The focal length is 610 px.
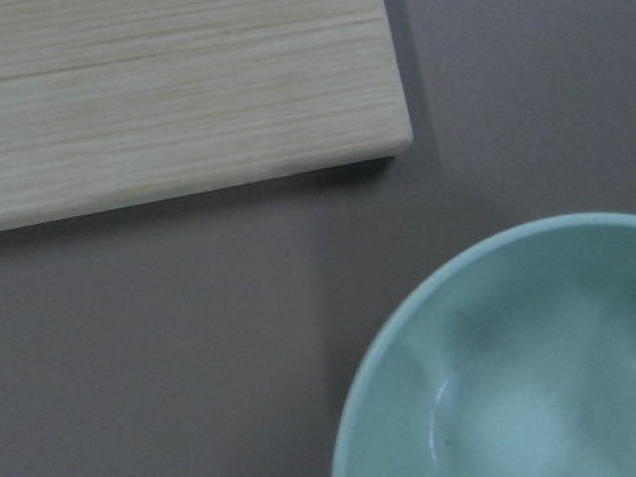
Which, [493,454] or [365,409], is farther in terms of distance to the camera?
[493,454]

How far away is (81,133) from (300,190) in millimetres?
69

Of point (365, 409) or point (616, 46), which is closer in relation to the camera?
point (365, 409)

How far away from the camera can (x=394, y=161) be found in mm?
203

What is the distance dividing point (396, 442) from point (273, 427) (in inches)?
1.51

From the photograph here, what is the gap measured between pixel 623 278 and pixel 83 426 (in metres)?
0.170

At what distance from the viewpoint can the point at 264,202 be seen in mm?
196

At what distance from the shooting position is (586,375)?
205mm

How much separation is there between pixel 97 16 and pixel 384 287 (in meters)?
0.122

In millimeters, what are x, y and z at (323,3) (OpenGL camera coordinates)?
(2, 73, -187)

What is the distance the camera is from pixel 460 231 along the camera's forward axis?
8.08 inches

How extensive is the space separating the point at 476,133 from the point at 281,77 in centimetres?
7.0

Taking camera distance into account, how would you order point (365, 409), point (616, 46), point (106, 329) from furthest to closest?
point (616, 46) → point (106, 329) → point (365, 409)

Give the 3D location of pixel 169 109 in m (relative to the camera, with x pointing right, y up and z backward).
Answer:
(-0.044, 0.039, -0.180)

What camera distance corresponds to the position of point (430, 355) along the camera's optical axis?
198mm

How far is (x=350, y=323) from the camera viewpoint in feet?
0.651

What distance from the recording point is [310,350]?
0.644 feet

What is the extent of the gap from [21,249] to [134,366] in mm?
50

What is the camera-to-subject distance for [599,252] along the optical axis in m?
0.178

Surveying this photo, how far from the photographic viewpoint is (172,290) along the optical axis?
19.1cm

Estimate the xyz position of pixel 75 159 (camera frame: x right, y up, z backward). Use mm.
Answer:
(-71, 23, -176)

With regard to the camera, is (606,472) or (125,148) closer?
(125,148)

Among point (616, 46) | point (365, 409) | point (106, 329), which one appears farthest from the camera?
point (616, 46)
